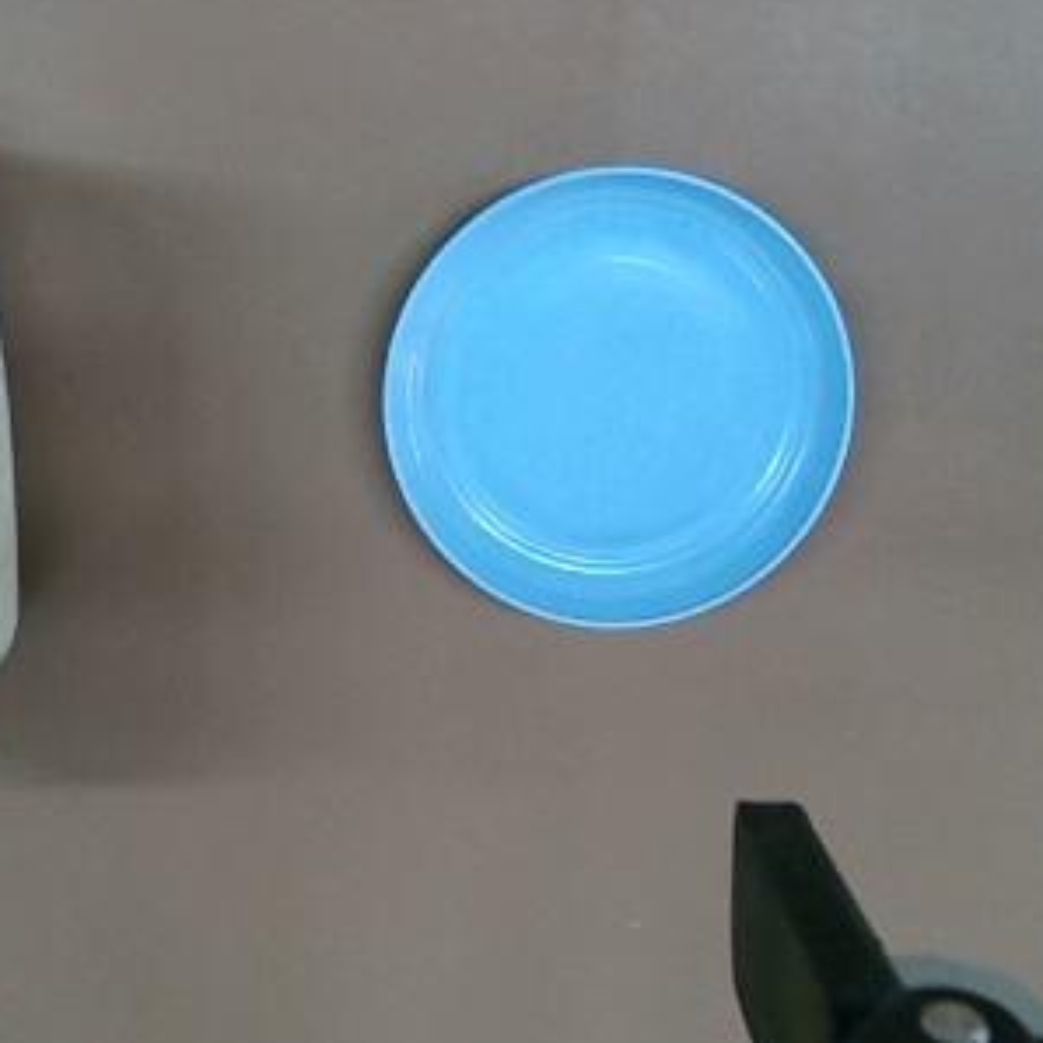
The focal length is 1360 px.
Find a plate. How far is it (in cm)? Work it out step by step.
Pixel: (621, 348)
Edge pixels: (386, 397), (852, 397)
Size in pixels = 852 − 386 = 466 px
Actual size ≈ 19.8 cm
Depth = focal length × actual size / size in pixels = 1360 × 19.8 / 466 = 57.8 cm
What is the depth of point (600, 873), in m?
0.63
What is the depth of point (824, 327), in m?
0.57
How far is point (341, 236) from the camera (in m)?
0.58
